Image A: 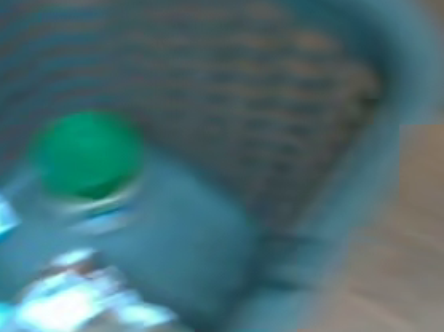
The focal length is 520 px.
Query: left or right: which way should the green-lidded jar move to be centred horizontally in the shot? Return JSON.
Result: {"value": "right"}
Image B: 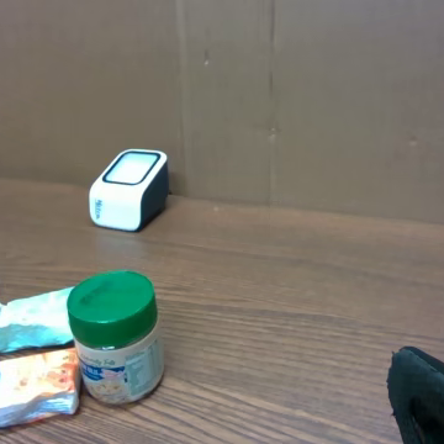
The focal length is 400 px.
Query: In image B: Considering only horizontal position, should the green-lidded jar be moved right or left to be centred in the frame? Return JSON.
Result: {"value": "right"}
